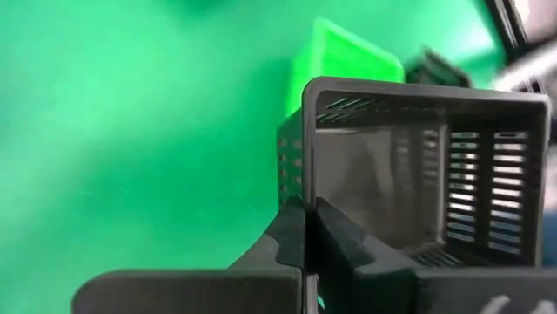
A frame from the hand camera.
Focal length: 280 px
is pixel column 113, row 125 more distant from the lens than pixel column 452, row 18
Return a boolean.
False

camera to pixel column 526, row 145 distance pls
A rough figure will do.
~16 cm.

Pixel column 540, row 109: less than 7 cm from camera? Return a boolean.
False

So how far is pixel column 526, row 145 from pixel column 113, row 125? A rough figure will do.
~27 cm.

